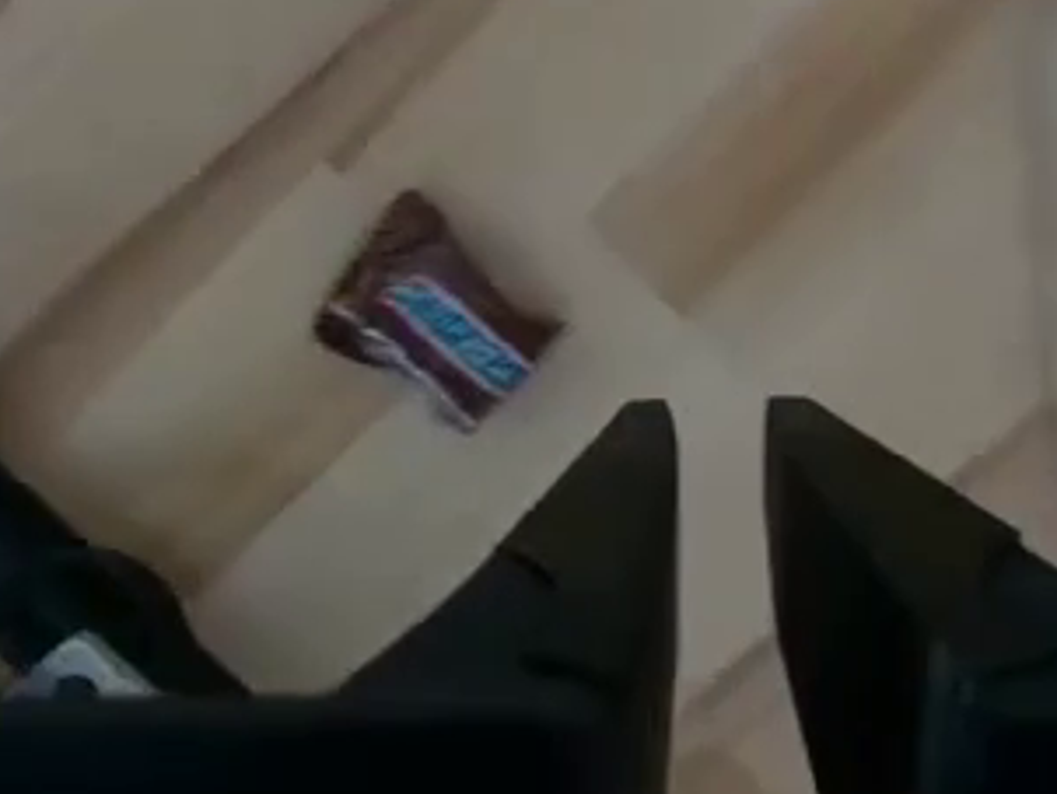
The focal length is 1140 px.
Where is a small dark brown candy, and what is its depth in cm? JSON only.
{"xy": [418, 316], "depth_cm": 21.9}
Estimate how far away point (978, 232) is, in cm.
22.9
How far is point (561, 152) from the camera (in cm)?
23.0
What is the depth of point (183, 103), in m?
0.232
